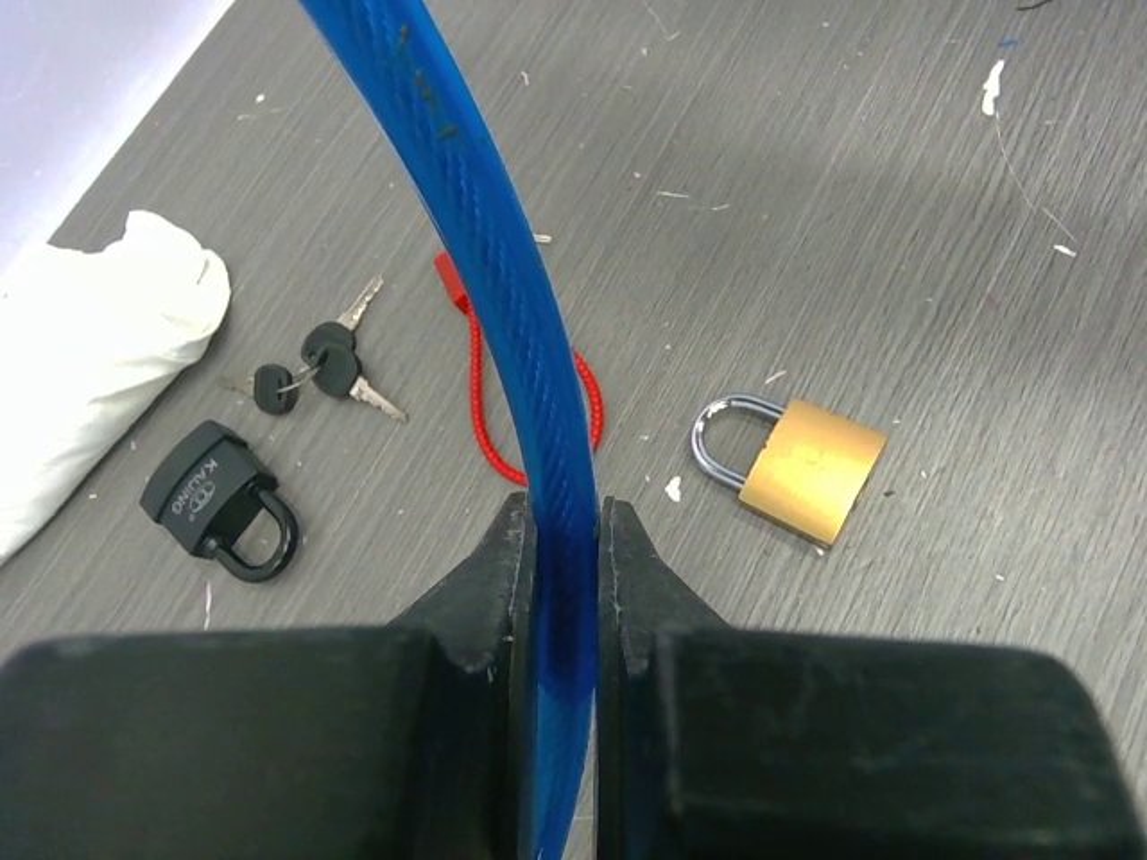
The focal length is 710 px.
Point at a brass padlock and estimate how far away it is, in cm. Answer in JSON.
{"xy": [814, 464], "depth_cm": 26.4}
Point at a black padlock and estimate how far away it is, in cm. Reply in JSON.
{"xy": [208, 488], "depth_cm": 34.4}
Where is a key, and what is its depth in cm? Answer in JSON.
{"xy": [341, 380], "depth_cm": 36.2}
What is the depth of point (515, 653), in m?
0.084
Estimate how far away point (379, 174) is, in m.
0.427
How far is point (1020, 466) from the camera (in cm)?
25.8
